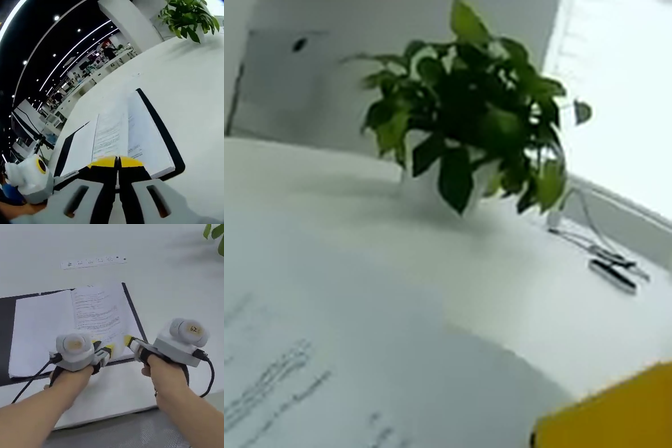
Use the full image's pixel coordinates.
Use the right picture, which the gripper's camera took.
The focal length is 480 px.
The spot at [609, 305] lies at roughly 2 feet from the camera.
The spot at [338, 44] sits 10 feet from the camera.
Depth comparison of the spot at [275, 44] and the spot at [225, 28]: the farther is the spot at [275, 44].
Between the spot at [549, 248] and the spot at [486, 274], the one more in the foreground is the spot at [486, 274].
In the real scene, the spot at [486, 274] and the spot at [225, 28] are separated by 9 feet, point to point.
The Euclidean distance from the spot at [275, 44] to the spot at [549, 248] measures 10 feet.
